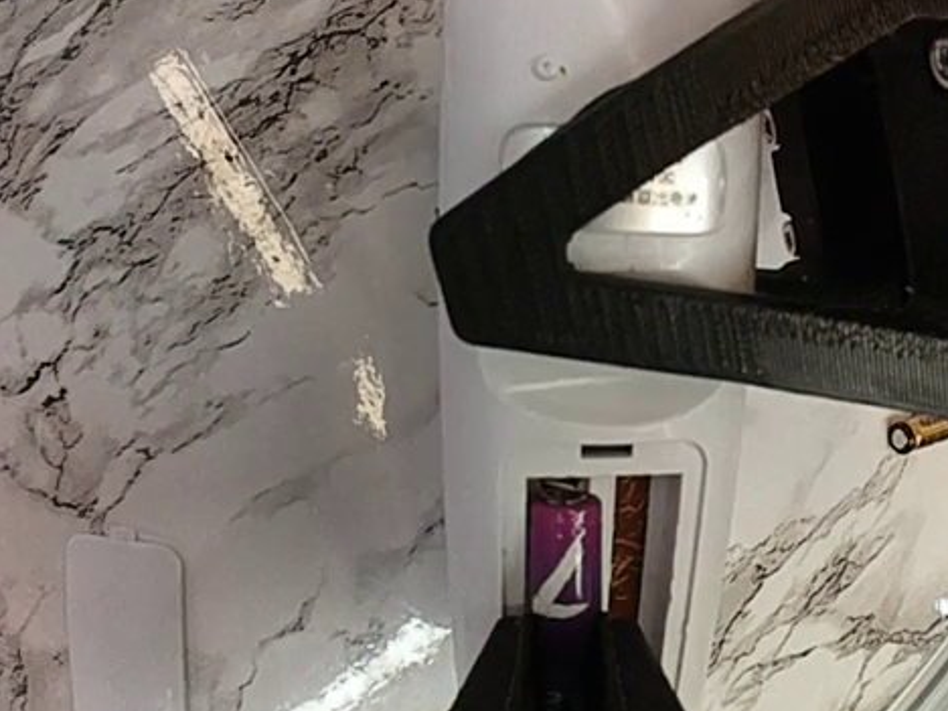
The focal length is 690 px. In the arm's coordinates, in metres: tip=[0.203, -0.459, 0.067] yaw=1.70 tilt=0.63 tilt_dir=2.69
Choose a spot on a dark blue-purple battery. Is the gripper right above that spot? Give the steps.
Dark blue-purple battery: at (568, 539)
Where the gripper would land: (566, 645)
Error right in the picture ≈ -0.003 m
Error up in the picture ≈ 0.019 m
Picture right, in the arm's axes = (cos(yaw), sin(yaw)) = (cos(1.70), sin(1.70)) = (-0.129, 0.992)
Picture up, in the arm's axes = (-sin(yaw), cos(yaw)) = (-0.992, -0.129)
Move = error right * picture right + error up * picture up = -0.003 * (-0.129, 0.992) + 0.019 * (-0.992, -0.129) = (-0.018, -0.005) m
Target = tip + move = (0.203, -0.459) + (-0.018, -0.005) = (0.185, -0.464) m
Length of the move = sqrt((-0.018)^2 + (-0.005)^2) = 0.019 m
Lined up (within 0.02 m)? 0.019 < 0.02, so yes
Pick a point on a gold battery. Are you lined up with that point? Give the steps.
Gold battery: at (904, 436)
Where the gripper would land: (566, 645)
Error right in the picture ≈ 0.133 m
Error up in the picture ≈ 0.015 m
Picture right, in the arm's axes = (cos(yaw), sin(yaw)) = (cos(1.70), sin(1.70)) = (-0.129, 0.992)
Picture up, in the arm's axes = (-sin(yaw), cos(yaw)) = (-0.992, -0.129)
Move = error right * picture right + error up * picture up = 0.133 * (-0.129, 0.992) + 0.015 * (-0.992, -0.129) = (-0.032, 0.130) m
Target = tip + move = (0.203, -0.459) + (-0.032, 0.130) = (0.171, -0.329) m
Length of the move = sqrt((-0.032)^2 + 0.130^2) = 0.134 m
Lined up (within 0.02 m)? 0.134 >= 0.02, so no
